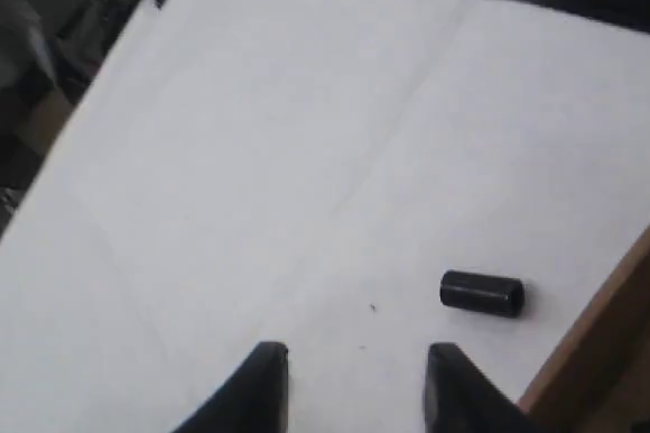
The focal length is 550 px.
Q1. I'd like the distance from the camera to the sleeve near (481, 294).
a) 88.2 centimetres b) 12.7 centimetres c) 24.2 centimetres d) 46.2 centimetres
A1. c)

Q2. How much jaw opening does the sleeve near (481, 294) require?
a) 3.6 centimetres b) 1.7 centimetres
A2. b)

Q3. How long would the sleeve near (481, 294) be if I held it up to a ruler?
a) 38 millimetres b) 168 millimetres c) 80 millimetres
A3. a)

